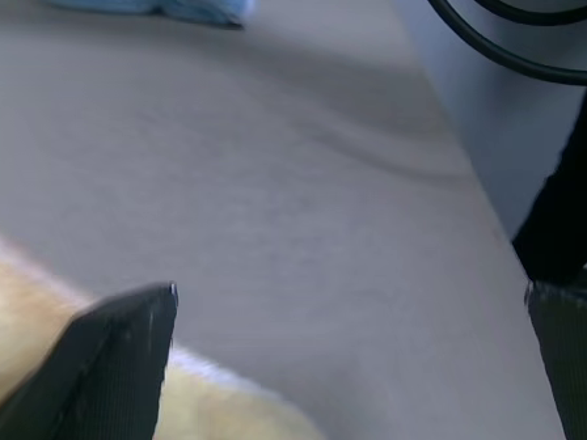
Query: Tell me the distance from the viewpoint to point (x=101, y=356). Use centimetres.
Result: 7 centimetres.
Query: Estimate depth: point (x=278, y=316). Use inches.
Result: 7 inches.
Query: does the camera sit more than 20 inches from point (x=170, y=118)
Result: No.
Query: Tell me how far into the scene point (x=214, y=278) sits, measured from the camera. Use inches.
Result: 8 inches.
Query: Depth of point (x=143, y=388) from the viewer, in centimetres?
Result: 8 centimetres.
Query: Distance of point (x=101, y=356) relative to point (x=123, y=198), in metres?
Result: 0.17 metres.
